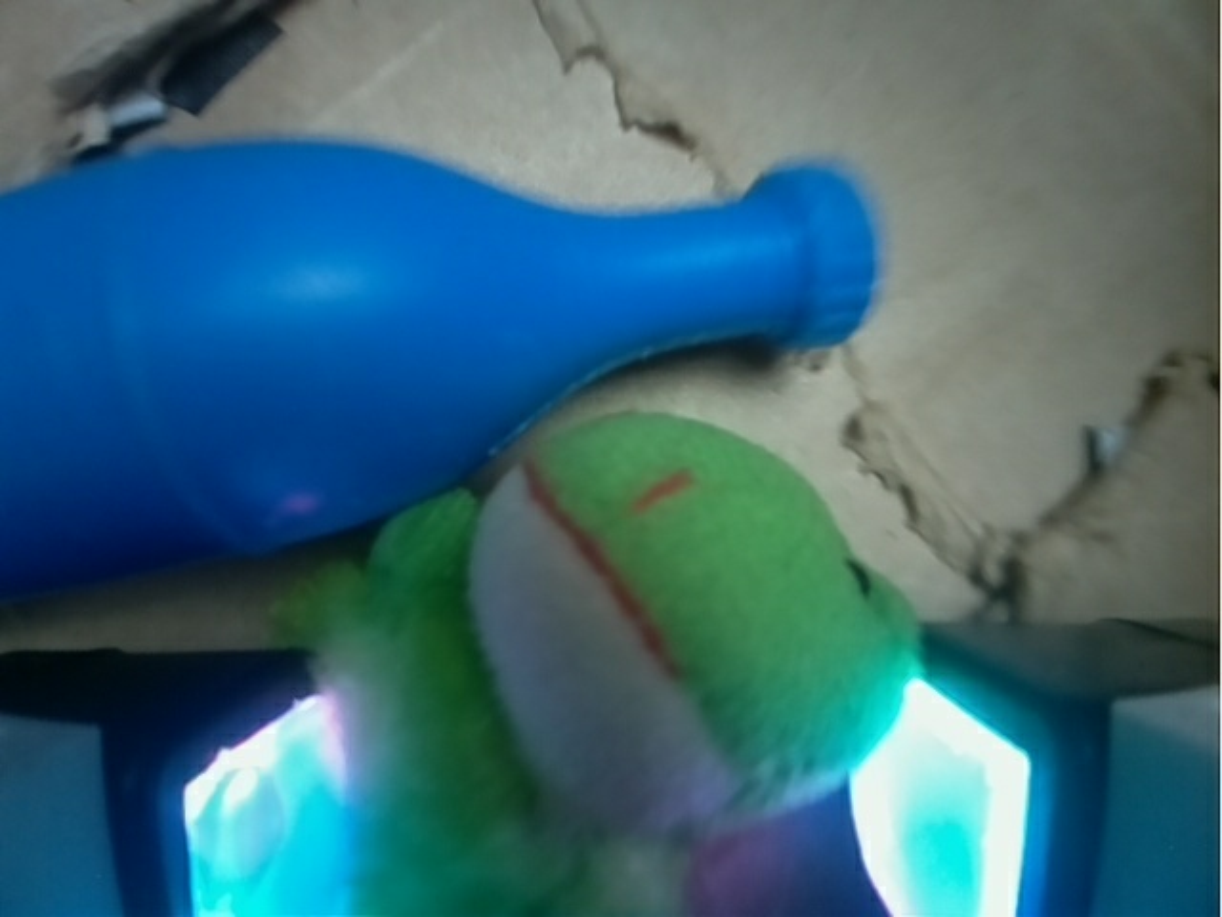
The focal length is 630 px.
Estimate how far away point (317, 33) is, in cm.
6.7
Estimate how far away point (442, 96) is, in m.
0.068
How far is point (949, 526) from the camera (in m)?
0.069
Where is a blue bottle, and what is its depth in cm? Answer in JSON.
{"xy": [270, 344], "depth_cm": 4.2}
